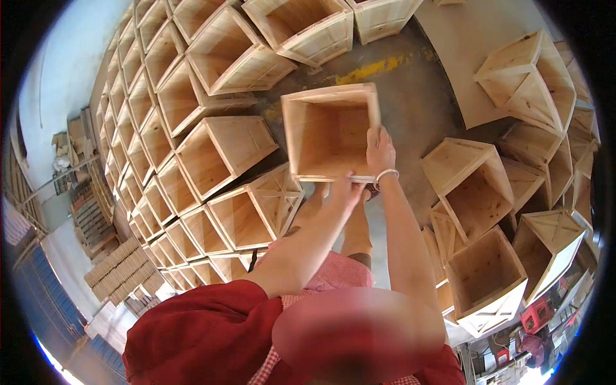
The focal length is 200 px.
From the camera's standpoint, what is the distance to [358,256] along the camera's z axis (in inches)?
23.07

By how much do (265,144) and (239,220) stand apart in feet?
1.244

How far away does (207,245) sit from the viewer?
98.0cm

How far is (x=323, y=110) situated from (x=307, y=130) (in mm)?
186

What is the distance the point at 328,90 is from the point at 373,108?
124 mm

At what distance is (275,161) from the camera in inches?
42.26

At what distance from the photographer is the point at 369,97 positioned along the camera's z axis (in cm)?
41.3

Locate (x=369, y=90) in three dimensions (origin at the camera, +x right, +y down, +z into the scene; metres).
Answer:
(0.153, -0.249, 0.401)

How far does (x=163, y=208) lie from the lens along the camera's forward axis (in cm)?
100.0

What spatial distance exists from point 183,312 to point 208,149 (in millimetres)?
853

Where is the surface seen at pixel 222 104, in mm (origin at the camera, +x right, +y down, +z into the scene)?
(-346, -386, 716)

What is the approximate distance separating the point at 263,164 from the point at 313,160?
0.468m

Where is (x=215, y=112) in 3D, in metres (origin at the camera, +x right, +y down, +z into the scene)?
(-0.363, -0.340, 0.697)

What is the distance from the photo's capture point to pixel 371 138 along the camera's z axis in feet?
1.386

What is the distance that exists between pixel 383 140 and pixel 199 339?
464mm

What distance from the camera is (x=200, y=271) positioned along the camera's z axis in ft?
3.494

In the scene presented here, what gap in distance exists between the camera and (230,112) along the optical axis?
0.786m

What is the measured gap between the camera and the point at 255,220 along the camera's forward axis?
3.051ft
